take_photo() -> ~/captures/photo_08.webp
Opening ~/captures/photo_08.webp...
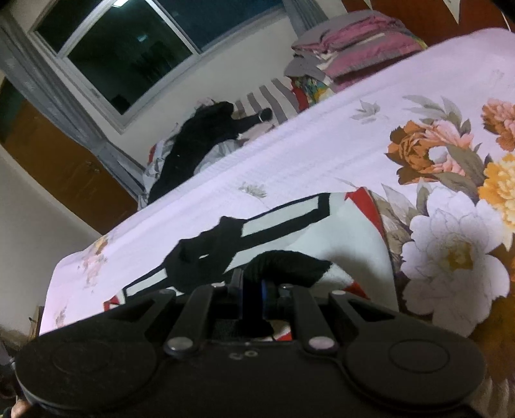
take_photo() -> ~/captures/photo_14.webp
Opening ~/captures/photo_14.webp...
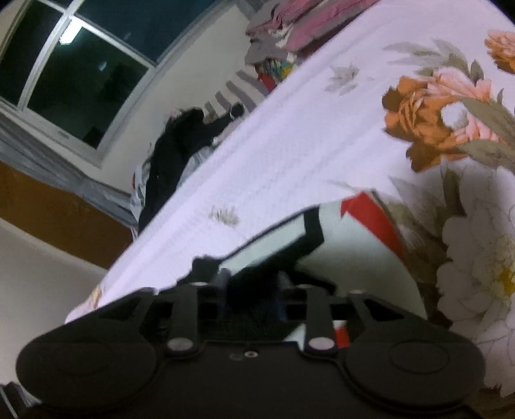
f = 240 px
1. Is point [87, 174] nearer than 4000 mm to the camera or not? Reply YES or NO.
YES.
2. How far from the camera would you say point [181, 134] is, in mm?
~1102 mm.
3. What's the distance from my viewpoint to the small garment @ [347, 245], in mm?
~159 mm.
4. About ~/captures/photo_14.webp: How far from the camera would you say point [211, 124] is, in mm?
~1086 mm.
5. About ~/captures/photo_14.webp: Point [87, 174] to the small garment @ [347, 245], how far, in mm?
~2058 mm.
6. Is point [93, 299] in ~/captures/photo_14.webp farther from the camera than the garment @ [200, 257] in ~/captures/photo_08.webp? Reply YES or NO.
YES.
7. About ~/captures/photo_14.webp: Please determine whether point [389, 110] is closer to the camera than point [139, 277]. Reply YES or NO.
YES.
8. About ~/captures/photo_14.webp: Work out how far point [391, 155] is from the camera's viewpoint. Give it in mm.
~170 mm.
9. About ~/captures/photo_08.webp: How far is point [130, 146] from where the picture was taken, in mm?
~1755 mm.
